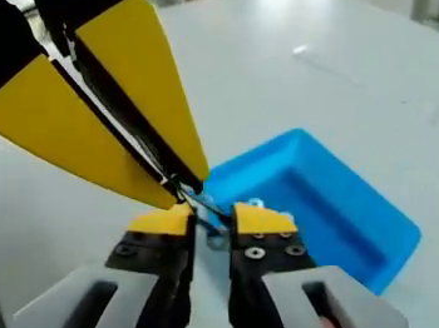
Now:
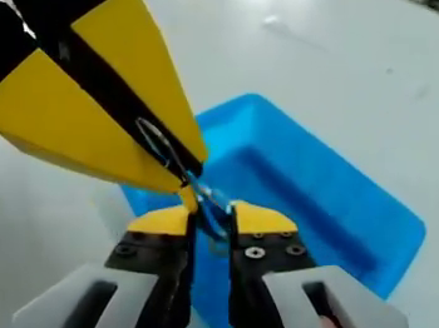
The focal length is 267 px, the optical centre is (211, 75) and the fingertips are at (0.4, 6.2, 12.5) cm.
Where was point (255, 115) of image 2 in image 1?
[299, 146]
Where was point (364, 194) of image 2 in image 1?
[377, 207]
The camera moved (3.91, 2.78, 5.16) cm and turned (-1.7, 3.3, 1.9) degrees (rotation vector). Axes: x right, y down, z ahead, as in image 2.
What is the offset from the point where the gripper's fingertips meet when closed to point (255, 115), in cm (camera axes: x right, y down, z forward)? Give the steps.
Same point in image 1: (299, 146)
Lens distortion: too large to triangulate
Depth by eye ≈ 20.8 cm
Right of the camera = (x - centre x) × depth / focal length = (255 - 211) × 20.8 / 267 = 3.4 cm
Down from the camera = (y - centre y) × depth / focal length = (115 - 75) × 20.8 / 267 = 3.1 cm
From the fingertips = (right, down, depth) - fingertips = (3.4, 3.1, 20.8) - (0.4, 6.2, 12.5) = (3.0, -3.1, 8.3) cm
Is that point where the fingertips would close? no
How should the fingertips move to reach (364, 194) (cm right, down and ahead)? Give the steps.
Same point in image 1: (377, 207)
Lens distortion: too large to triangulate
Depth by eye ≈ 13.2 cm
Right of the camera ≈ 9.4 cm
Down from the camera ≈ 7.3 cm
From the fingertips = (right, down, depth) - fingertips = (9.4, 7.3, 13.2) - (0.4, 6.2, 12.5) = (9.0, 1.1, 0.7) cm
Is that point where the fingertips would close? no
